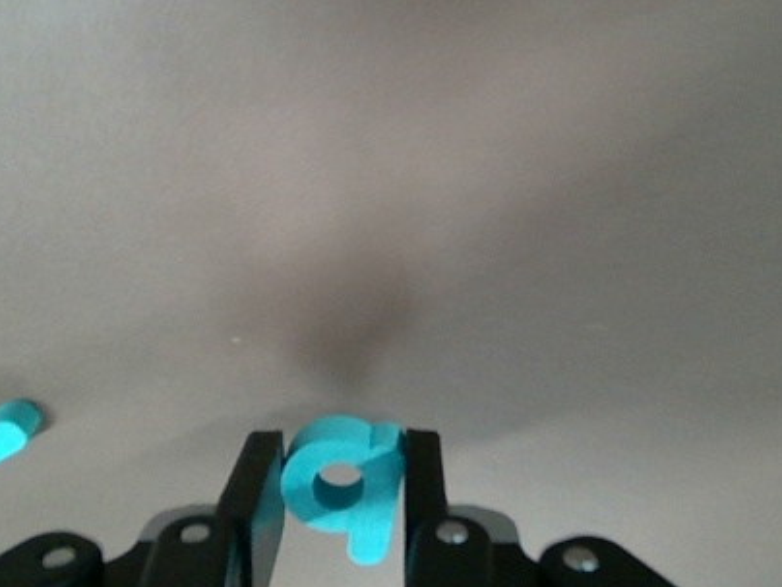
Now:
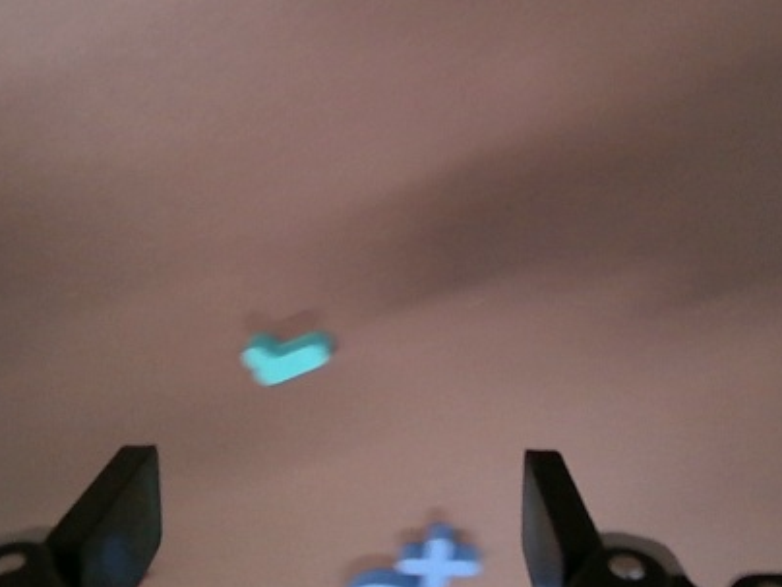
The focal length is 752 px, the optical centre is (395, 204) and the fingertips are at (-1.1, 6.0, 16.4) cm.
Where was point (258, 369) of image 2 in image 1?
out of view
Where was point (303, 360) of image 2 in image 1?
out of view
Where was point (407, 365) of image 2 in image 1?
[150, 439]
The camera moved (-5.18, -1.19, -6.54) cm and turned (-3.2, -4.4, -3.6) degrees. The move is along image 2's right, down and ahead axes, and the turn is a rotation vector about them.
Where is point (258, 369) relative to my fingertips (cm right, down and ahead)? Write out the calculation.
In image 1: out of view, so can't triangulate
Depth ≈ 24.4 cm
Right of the camera = (x - centre x) * depth / focal length = (258 - 395) * 24.4 / 752 = -4.4 cm
Down from the camera = (y - centre y) * depth / focal length = (369 - 204) * 24.4 / 752 = 5.4 cm
From the fingertips = (right, down, depth) - fingertips = (-4.4, 5.4, 24.4) - (-1.1, 6.0, 16.4) = (-3.3, -0.6, 8.0) cm
Between the fingers? no
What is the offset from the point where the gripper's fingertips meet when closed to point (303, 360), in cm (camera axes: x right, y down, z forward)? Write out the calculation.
In image 1: out of view, so can't triangulate
Depth ≈ 24.3 cm
Right of the camera = (x - centre x) * depth / focal length = (303 - 395) * 24.3 / 752 = -3.0 cm
Down from the camera = (y - centre y) * depth / focal length = (360 - 204) * 24.3 / 752 = 5.0 cm
From the fingertips = (right, down, depth) - fingertips = (-3.0, 5.0, 24.3) - (-1.1, 6.0, 16.4) = (-1.9, -1.0, 7.9) cm
Between the fingers? no
